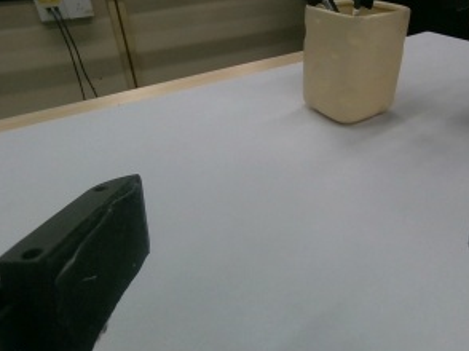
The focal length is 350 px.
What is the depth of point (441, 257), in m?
0.217
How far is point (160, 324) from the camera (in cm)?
18.2
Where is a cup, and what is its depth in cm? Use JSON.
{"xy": [353, 53], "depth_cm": 31.5}
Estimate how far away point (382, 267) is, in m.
0.212
